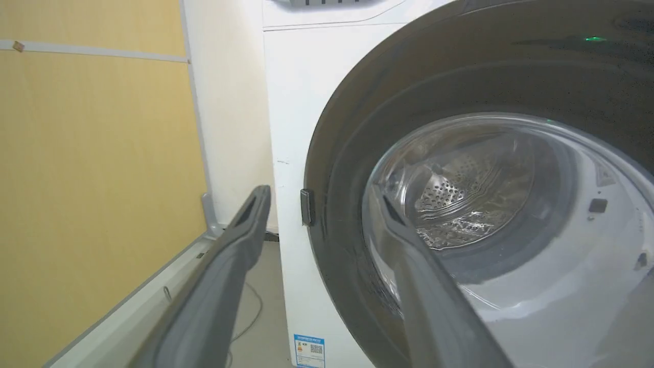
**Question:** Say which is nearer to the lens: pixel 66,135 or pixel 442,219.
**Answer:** pixel 442,219

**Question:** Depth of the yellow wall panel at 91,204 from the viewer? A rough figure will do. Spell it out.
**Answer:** sixty-four centimetres

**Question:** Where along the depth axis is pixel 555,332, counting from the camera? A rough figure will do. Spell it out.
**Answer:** forty-three centimetres

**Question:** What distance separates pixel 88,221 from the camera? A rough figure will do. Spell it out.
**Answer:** sixty-three centimetres

